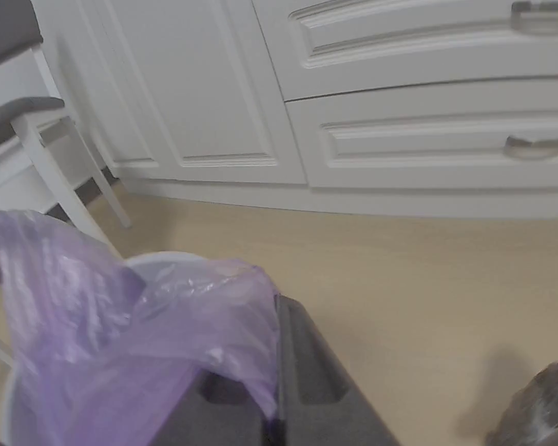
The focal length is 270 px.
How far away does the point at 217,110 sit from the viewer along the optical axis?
19.17 inches

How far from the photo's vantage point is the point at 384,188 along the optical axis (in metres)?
0.47

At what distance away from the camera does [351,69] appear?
32.9 cm

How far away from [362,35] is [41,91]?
45.22 inches

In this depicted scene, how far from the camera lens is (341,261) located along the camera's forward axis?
474 mm

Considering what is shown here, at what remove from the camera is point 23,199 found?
764mm

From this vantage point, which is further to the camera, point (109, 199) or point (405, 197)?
point (109, 199)

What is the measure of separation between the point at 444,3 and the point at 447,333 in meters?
0.42

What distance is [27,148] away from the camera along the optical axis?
0.886ft

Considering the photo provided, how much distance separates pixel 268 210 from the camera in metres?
0.65

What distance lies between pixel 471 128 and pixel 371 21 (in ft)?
0.69

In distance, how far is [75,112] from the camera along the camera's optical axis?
78.4 cm

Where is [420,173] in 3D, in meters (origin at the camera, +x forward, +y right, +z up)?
(0.407, 0.236, 0.074)

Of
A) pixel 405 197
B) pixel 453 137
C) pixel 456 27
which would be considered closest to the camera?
pixel 456 27

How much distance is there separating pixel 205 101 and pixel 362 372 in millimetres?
529

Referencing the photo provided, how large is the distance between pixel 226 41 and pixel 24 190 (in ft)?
3.28

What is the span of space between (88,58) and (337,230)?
780 millimetres

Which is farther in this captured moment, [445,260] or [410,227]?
[410,227]

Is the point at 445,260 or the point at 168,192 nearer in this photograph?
the point at 445,260

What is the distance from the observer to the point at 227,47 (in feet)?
1.23

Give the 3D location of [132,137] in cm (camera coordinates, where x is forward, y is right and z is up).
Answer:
(67.5, -42.9, 23.5)

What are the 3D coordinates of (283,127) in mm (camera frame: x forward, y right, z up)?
(453, 10, 170)

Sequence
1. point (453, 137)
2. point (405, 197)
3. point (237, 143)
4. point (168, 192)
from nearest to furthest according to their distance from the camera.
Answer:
point (453, 137)
point (405, 197)
point (237, 143)
point (168, 192)
